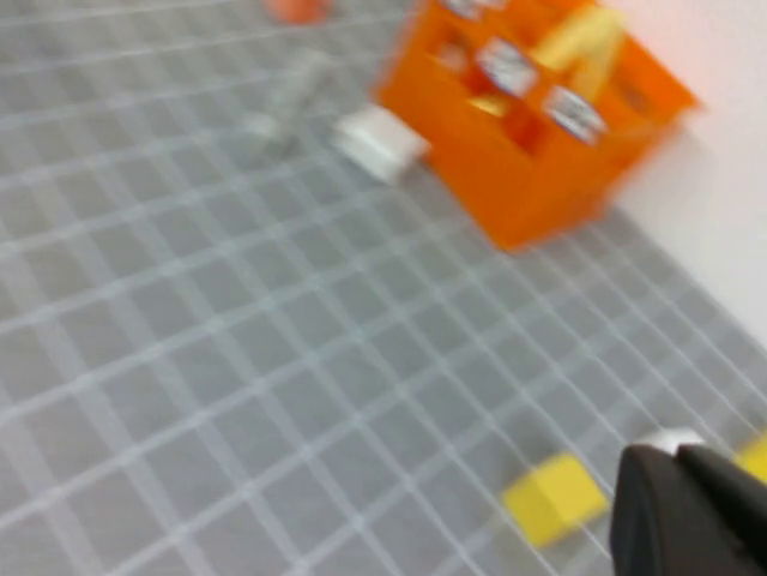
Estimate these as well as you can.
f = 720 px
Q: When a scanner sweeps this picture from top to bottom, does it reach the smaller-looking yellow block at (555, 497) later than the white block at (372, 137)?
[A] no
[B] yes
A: [B]
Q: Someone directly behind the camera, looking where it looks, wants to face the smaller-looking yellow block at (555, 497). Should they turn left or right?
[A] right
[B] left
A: [A]
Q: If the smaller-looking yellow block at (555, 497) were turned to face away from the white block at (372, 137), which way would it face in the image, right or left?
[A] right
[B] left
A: [A]
